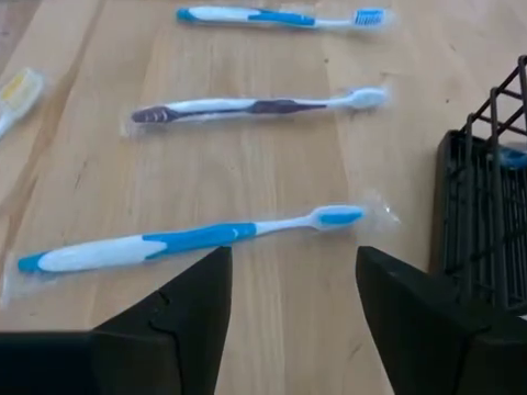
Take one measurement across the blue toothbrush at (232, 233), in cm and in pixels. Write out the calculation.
True size ≈ 18.6 cm
Opposite edges: (19, 267), (365, 213)
Apparent size = √((365 - 19)² + (267 - 213)²) = 350 px
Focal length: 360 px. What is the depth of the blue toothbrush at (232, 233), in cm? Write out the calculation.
Distance = focal length · true size / apparent size = 360 · 18.6 / 350 = 19.1 cm
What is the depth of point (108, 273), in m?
0.182
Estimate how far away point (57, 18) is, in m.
0.281
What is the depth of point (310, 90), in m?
0.278
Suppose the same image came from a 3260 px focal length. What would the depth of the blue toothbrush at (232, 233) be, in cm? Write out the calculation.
Distance = focal length · true size / apparent size = 3260 · 18.6 / 350 = 173.2 cm
